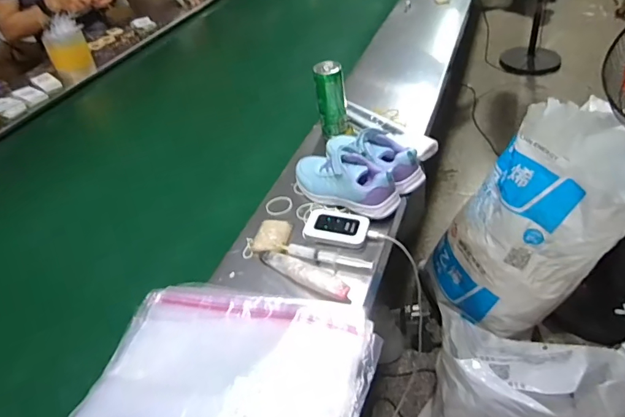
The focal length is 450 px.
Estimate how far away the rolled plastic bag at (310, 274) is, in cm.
65.7
